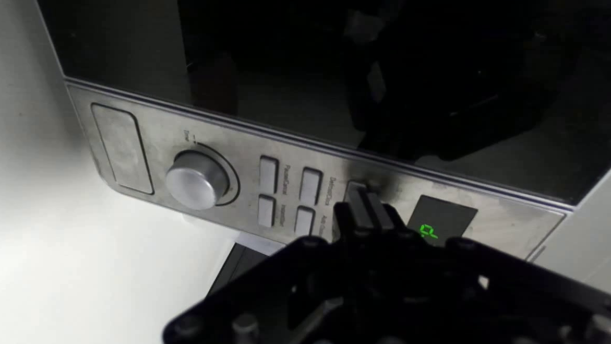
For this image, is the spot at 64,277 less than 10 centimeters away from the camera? No
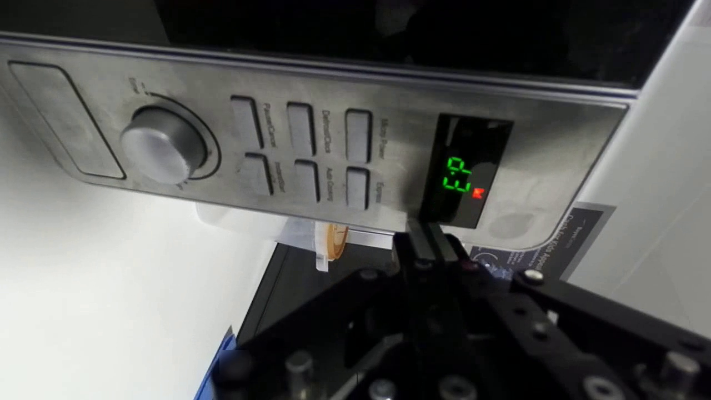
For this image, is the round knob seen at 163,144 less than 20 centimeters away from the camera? Yes
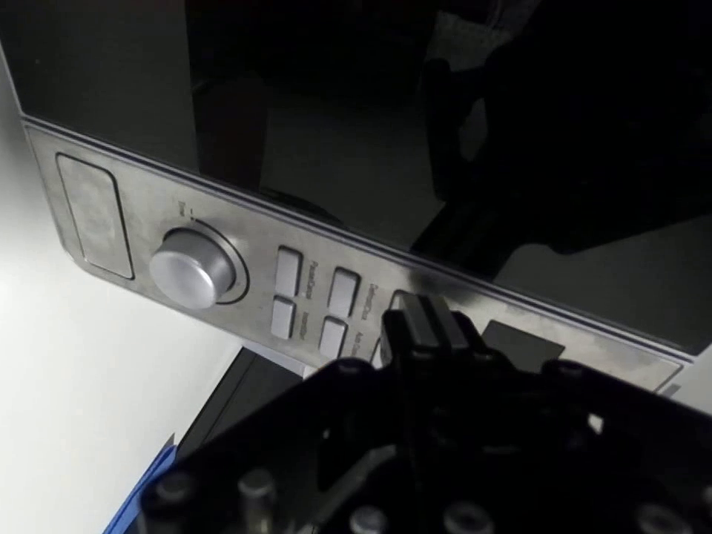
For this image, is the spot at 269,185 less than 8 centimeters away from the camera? No
